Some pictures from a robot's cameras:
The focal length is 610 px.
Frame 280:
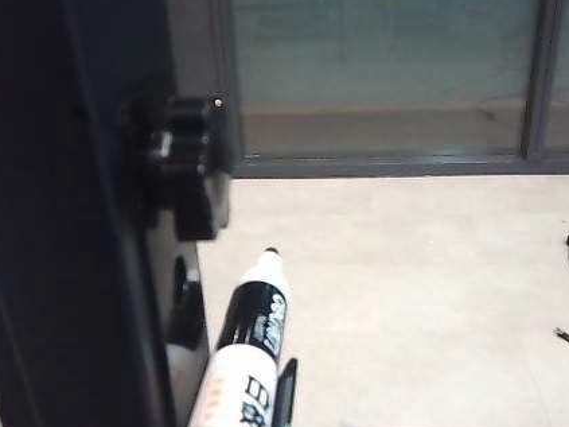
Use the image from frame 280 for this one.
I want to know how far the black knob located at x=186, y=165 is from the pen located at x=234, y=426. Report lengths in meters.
0.05

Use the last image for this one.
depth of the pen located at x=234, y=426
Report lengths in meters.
0.10

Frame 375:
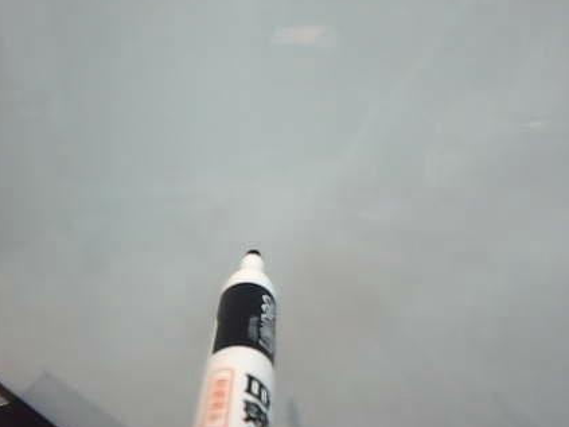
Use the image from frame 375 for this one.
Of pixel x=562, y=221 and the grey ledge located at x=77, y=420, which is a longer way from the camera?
grey ledge located at x=77, y=420

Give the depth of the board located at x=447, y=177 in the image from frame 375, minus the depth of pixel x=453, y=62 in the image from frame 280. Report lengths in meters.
-1.74

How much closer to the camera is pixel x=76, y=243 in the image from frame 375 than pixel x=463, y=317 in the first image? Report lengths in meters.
1.05

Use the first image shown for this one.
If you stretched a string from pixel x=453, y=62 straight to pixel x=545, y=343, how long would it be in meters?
0.97

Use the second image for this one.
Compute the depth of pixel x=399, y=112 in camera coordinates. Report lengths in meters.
0.22

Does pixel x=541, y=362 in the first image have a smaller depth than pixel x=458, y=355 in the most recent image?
no

